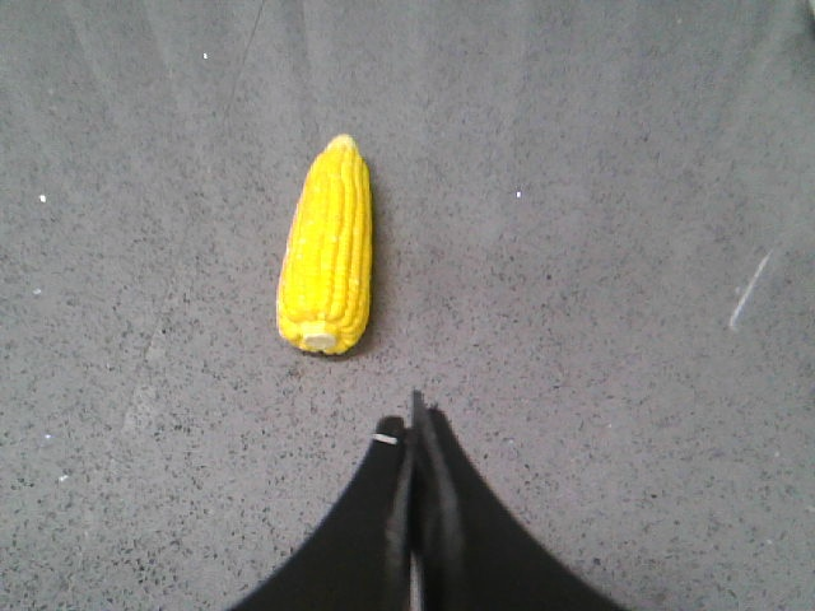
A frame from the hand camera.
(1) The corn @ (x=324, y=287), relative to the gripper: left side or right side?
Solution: From what I can see, left.
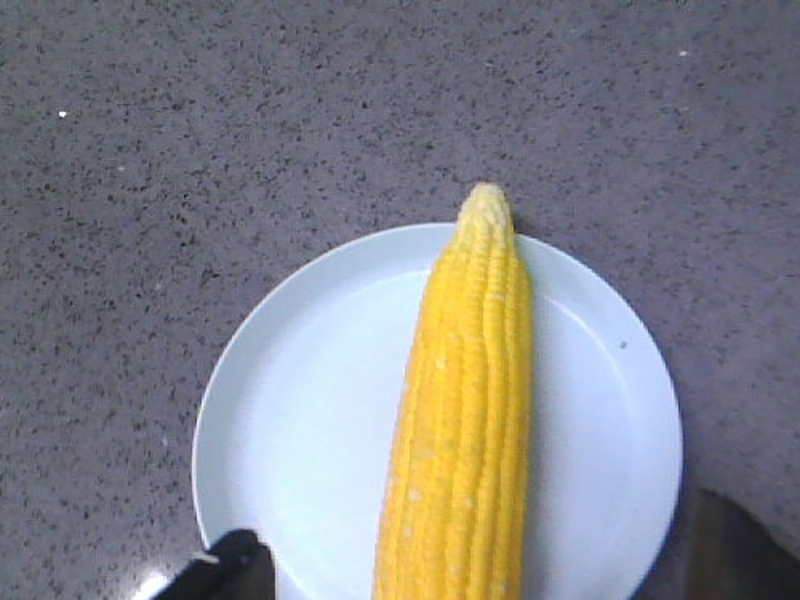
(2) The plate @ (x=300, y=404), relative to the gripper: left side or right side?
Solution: From what I can see, left.
